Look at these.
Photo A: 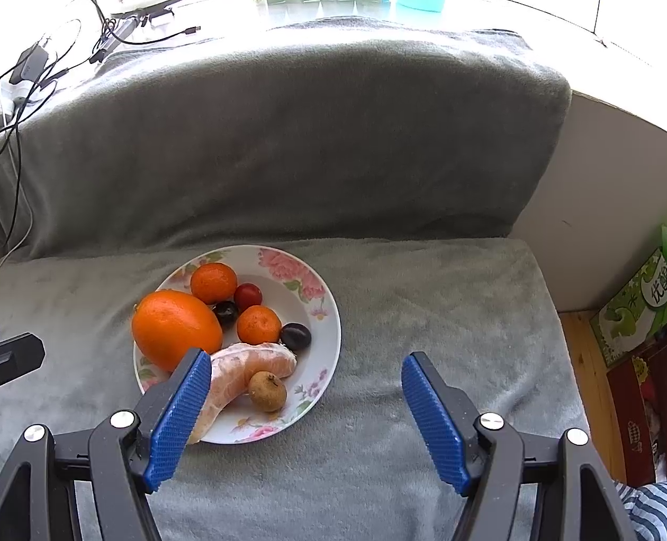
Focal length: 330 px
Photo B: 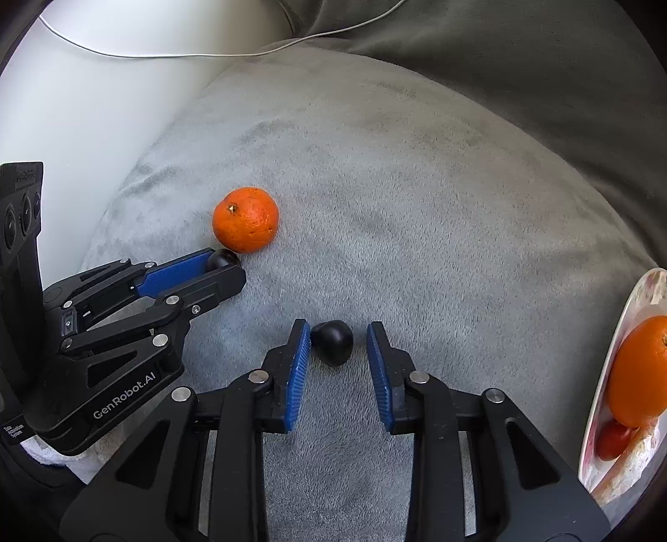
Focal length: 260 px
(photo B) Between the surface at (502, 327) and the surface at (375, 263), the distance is 80mm.
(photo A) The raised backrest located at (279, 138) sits 261mm from the camera.
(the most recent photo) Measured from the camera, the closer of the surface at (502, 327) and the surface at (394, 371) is the surface at (394, 371).
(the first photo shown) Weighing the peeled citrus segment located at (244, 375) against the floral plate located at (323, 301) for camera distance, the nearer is the peeled citrus segment.
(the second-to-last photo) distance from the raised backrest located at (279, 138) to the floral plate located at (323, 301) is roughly 144mm
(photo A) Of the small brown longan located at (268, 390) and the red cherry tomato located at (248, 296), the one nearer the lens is the small brown longan.
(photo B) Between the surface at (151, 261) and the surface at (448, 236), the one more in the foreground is the surface at (448, 236).
